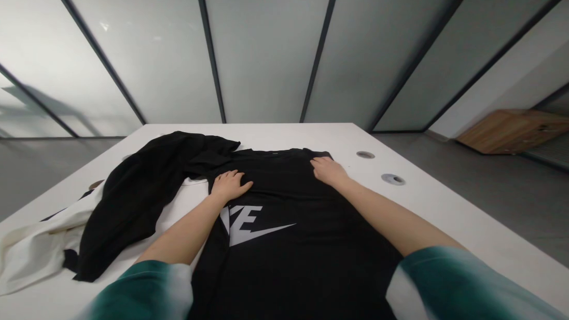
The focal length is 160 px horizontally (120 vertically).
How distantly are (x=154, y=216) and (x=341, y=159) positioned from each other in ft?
2.109

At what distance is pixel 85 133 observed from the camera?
198.8cm

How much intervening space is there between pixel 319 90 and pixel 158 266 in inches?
88.73

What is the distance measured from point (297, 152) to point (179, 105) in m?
1.846

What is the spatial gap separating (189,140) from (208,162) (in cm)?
20.6

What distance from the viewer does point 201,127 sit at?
0.813 metres

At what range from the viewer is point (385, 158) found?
2.382 ft

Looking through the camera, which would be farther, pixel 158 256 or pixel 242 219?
pixel 242 219

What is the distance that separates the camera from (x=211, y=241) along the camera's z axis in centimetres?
31.6

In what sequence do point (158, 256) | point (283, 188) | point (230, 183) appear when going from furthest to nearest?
1. point (283, 188)
2. point (230, 183)
3. point (158, 256)

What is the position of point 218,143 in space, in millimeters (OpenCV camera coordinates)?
(-286, -91, 658)

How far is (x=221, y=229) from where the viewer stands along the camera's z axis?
33.6 centimetres

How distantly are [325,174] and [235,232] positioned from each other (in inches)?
12.09

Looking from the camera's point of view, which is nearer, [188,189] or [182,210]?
[182,210]

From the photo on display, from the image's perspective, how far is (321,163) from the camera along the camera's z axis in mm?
508

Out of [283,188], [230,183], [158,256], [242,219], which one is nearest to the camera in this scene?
[158,256]

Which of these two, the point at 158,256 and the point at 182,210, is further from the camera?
the point at 182,210

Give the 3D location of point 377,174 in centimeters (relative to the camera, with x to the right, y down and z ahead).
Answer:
(31.2, 6.9, 61.2)

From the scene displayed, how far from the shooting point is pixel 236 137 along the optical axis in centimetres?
72.5

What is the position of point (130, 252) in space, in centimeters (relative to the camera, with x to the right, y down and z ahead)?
(-31.0, 24.9, 26.7)

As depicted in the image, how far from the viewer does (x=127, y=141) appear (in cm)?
63.6

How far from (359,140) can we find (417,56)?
69.72 inches

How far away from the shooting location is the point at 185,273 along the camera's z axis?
222 millimetres
